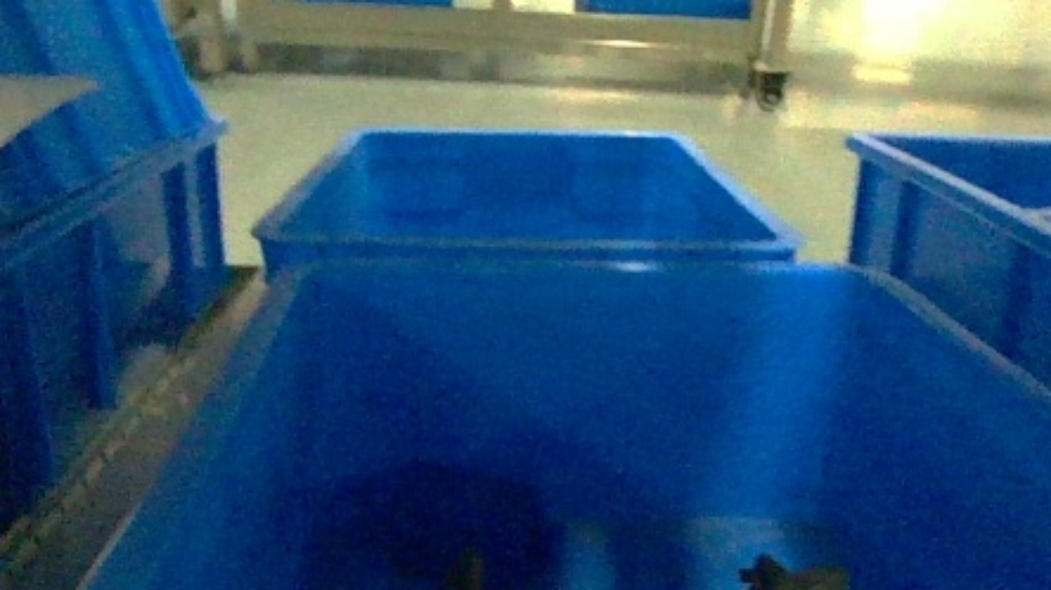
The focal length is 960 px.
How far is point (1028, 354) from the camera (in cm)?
62.1
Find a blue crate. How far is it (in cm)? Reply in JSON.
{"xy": [460, 195], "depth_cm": 92.5}
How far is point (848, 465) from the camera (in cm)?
51.0
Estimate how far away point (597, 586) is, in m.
0.501
